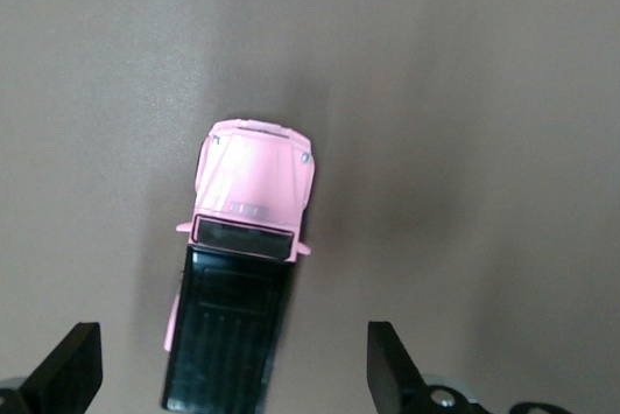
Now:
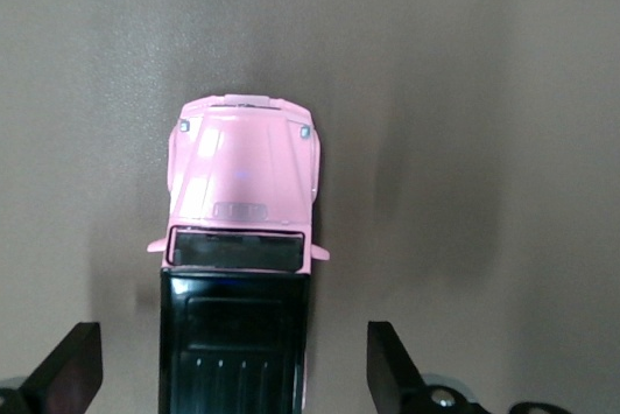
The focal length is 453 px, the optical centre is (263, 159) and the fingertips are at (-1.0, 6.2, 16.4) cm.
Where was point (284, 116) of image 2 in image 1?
[291, 143]
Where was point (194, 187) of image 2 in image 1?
[216, 187]
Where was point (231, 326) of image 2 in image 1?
[232, 292]
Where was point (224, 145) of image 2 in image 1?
[243, 159]
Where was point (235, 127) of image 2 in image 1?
[253, 147]
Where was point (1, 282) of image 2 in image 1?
[46, 239]
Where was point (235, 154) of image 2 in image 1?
[250, 167]
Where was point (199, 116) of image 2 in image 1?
[227, 134]
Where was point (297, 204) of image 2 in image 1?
[291, 211]
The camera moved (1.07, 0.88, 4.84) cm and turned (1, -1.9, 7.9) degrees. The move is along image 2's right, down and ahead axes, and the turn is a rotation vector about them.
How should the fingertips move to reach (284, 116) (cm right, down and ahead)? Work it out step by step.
Same point in image 1: (291, 143)
Lens distortion: small
Corrected for the turn = (291, 143) rotated by (-1, 1.9, -7.9) degrees = (304, 146)
Shift in y = 146 − 116 = 30 px
Pixels from centre = 146 − 159 = -13 px
Depth = (focal length × move down − pixels from centre × move ahead) / shift = (453 × 0.88 − (-13) × 4.84) / 30 = (398.64 − (-62.92)) / 30 = 461.56 / 30 = 15.4 cm
Right of the camera = (x − centre x) × depth / focal length = (284 − 263) × 15.4 / 453 = 0.7 cm
Down from the camera = (y − centre y) × depth / focal length = (116 − 159) × 15.4 / 453 = -1.5 cm
From the fingertips = (right, down, depth) − fingertips = (0.7, -1.5, 15.4) − (-1.0, 6.2, 16.4) = (1.7, -7.7, -1.0) cm
Between the fingers? no
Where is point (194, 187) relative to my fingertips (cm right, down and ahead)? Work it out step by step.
Same point in image 1: (216, 187)
Lens distortion: small
Corrected for the turn = (216, 187) rotated by (-1, 1.9, -7.9) degrees = (236, 200)
Shift in x = 236 − 194 = 42 px
Pixels from centre = 236 − 263 = -27 px
Depth = (focal length × move right − pixels from centre × move ahead) / shift = (453 × 1.07 − (-27) × 4.84) / 42 = (484.71 − (-130.68)) / 42 = 615.39 / 42 = 14.7 cm
Right of the camera = (x − centre x) × depth / focal length = (194 − 263) × 14.7 / 453 = -2.2 cm
Down from the camera = (y − centre y) × depth / focal length = (187 − 159) × 14.7 / 453 = 0.9 cm
From the fingertips = (right, down, depth) − fingertips = (-2.2, 0.9, 14.7) − (-1.0, 6.2, 16.4) = (-1.2, -5.3, -1.7) cm
Between the fingers? no
